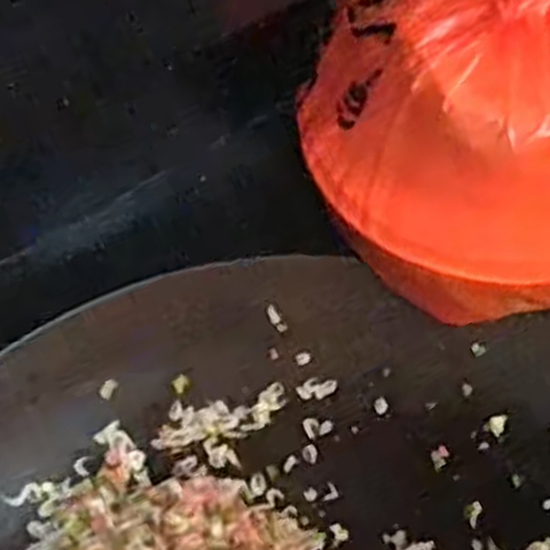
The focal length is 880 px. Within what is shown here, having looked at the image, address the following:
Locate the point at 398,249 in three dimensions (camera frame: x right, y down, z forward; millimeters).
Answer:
(72, -15, 507)

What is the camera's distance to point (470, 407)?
559 mm

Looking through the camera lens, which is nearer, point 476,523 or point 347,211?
point 347,211

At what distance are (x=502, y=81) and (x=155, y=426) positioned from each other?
12.55 inches

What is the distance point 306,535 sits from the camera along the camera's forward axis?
0.597m

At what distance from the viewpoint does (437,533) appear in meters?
0.577

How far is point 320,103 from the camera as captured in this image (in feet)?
1.704

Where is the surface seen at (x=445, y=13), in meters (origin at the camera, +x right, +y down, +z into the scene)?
(0.087, -0.132, 0.447)

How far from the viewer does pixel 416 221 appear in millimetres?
494

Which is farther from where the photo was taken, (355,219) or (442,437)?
(442,437)

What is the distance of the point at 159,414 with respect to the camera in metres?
0.594

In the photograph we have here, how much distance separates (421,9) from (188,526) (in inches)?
13.45

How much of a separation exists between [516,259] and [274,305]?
170 millimetres

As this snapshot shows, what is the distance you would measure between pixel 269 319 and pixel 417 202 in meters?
0.144

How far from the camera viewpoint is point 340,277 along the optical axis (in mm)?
570

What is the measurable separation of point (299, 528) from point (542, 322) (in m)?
0.220

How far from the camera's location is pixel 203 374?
1.950 ft

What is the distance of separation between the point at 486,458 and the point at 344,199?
19.7 centimetres

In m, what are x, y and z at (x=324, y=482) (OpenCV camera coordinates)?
(0.035, 0.144, 0.601)

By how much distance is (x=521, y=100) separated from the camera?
1.390 feet
